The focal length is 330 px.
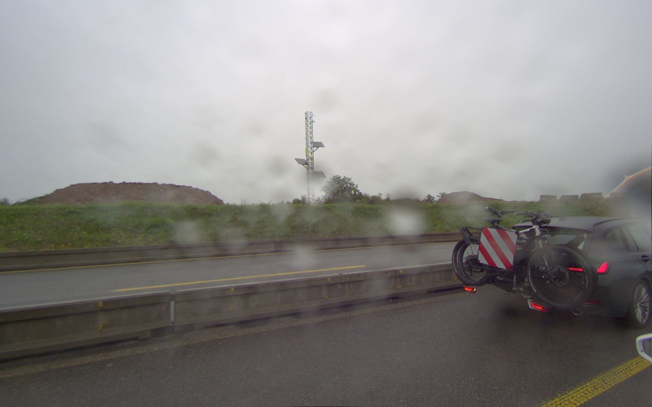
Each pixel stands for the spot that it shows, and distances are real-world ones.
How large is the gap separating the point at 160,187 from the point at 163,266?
21319 millimetres

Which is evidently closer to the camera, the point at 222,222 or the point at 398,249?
the point at 398,249

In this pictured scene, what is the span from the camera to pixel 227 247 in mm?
11720

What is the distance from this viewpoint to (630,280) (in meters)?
4.45

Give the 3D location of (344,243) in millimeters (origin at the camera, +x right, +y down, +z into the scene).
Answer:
(667, 1498, 14045)

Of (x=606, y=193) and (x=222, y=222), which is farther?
(x=606, y=193)

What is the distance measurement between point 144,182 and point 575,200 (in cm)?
4832

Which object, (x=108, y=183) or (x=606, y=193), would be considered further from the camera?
(x=606, y=193)

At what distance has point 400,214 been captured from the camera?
25.9 meters

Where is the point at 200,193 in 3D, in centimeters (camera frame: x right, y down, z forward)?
(-1212, -117, 3157)

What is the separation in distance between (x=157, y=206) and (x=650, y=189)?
3397 cm

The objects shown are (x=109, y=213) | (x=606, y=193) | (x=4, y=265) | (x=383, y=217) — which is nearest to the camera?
(x=4, y=265)

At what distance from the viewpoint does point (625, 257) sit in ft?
14.2

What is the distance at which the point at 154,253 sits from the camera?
34.5 feet

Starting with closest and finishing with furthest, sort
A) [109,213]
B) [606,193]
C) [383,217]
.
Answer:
[109,213]
[383,217]
[606,193]

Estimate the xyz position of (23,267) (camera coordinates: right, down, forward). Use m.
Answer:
(-8.14, 1.57, 8.93)

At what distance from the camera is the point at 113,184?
93.1ft

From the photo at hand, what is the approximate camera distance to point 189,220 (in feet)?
60.2

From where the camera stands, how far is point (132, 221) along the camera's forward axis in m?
17.0

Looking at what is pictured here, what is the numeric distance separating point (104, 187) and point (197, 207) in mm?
13309

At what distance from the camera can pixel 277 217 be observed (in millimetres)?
20866

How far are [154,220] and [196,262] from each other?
30.5 feet

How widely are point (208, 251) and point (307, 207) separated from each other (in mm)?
12115
